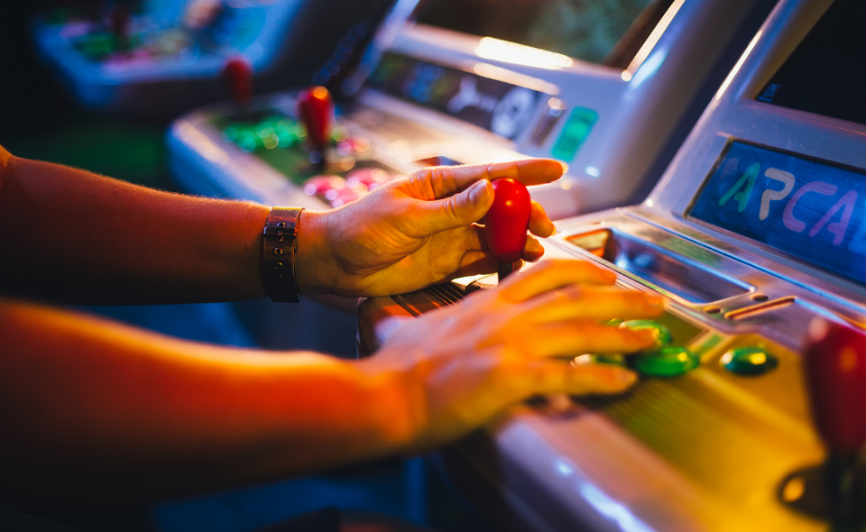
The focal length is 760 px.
**I'd like to know how much farther the joystick shaft @ (x=317, y=120) is than the second red joystick @ (x=508, y=224) from where the camera is. Use millimetres. A rough figure will do. Say it as you would aloud.**
two hundred forty-six millimetres

**What distance is the blue display panel @ (x=457, y=94) from the camera at? Use millimetres. A rough figure will do. Say it as you would aloud.**
seven hundred two millimetres

**Estimate how far from the lens the spot at (x=382, y=216) is. Use millimetres. A rough figure will do. Say it as you would aloud.**
four hundred thirty-two millimetres

**For the log: distance between the joystick shaft @ (x=317, y=120) and the blue display panel @ (x=457, y=94)? Use millimetres. A rough figure will do. Say it as you would aloud.**
one hundred thirty-eight millimetres

**How much greater is the camera distance to the spot at (x=843, y=162) than to the spot at (x=23, y=447)? Use millimetres. A rough figure will do. Say it as you would aloud.**
one hundred twenty-nine millimetres

**Distance of the spot at (x=242, y=409) from the lens? Use millimetres. A rough figure will do. Say it as you would aloud.**
three hundred two millimetres

